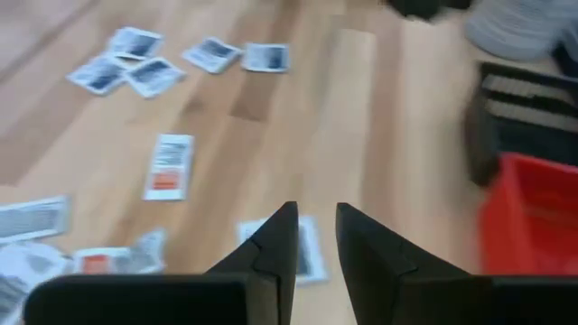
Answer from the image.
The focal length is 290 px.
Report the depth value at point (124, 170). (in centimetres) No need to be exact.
About 24 cm
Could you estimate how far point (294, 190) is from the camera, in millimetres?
About 238 mm
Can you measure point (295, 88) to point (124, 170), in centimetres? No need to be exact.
About 18 cm
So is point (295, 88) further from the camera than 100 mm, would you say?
Yes
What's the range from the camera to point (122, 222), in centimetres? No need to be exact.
About 21 cm
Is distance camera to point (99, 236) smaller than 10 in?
Yes
